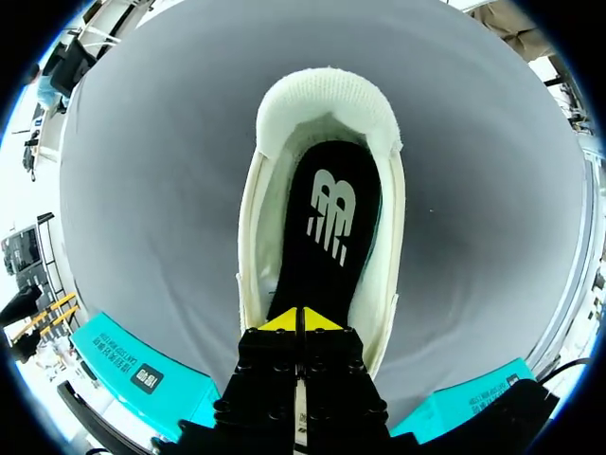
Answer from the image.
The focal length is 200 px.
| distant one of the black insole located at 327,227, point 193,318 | point 193,318 |
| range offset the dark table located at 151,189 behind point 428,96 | 5 cm |
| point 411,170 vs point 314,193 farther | point 411,170 |
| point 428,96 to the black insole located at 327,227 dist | 16 cm |
